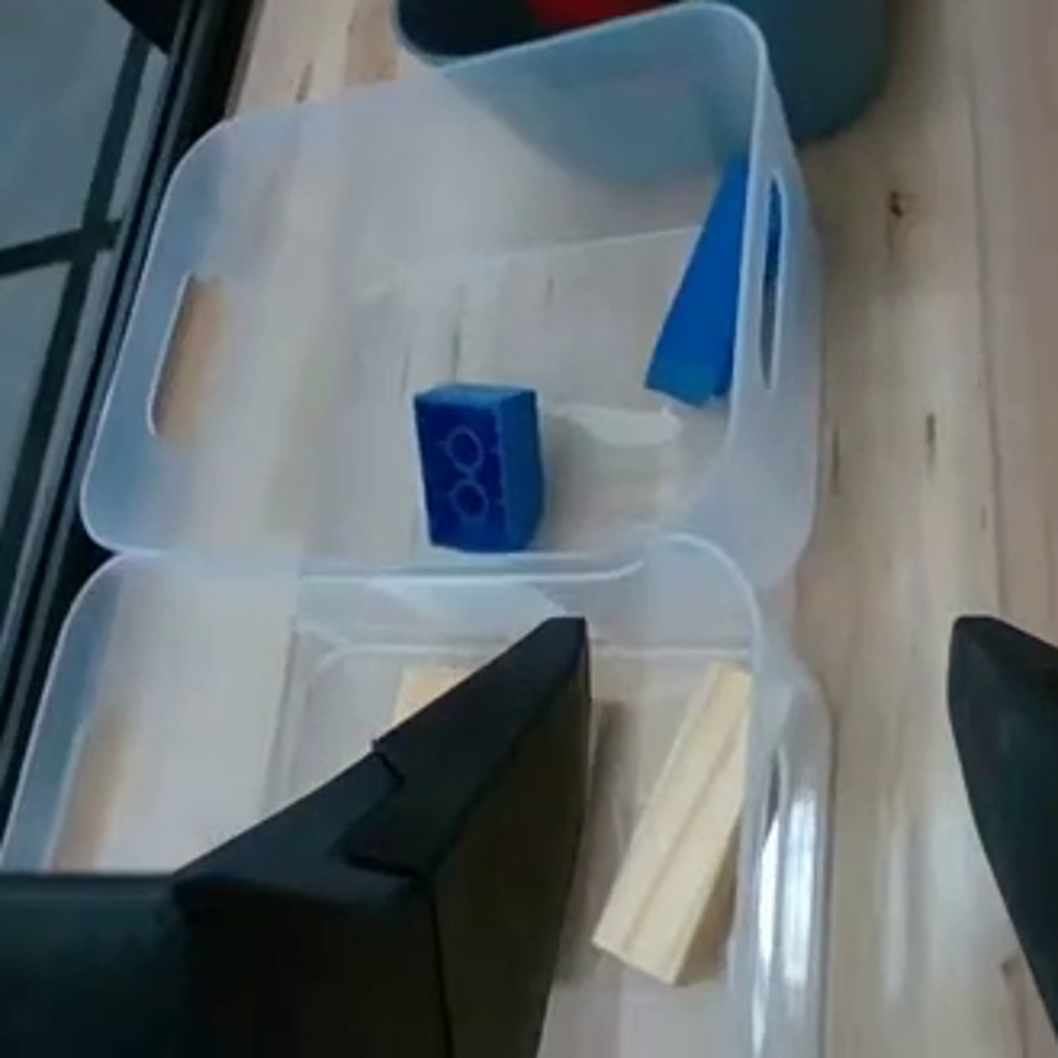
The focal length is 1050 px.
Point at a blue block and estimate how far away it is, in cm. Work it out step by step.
Location: (474, 419)
Edge pixels: (422, 467), (541, 467)
Size in pixels = 541 − 422 = 119 px
True size ≈ 3.7 cm
Depth = focal length × true size ÷ size in pixels = 1050 × 3.7 ÷ 119 = 32.6 cm
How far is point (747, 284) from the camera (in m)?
0.230
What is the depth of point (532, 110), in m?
0.307
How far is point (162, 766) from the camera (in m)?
0.353
